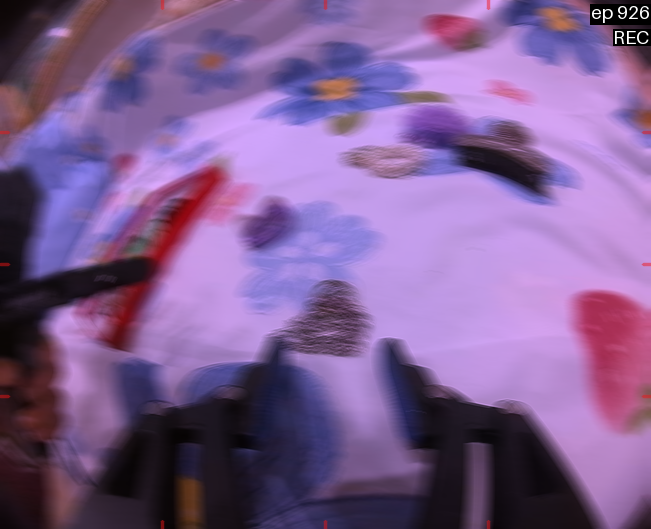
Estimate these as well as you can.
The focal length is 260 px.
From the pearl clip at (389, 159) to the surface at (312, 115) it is 0.21 metres.
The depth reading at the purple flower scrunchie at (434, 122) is 0.22 metres.
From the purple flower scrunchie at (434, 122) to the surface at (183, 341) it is 0.32 metres.
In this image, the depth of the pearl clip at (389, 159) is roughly 0.23 metres.
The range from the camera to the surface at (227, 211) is 0.29 metres.
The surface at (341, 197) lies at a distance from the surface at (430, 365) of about 0.16 metres.
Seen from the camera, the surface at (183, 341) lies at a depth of 0.18 metres.
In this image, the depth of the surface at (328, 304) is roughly 0.16 metres.
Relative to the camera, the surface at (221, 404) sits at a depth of 0.07 metres.
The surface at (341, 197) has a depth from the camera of 0.22 metres.
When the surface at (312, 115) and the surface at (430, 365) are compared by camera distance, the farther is the surface at (312, 115).
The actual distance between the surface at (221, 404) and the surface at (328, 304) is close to 0.10 metres.
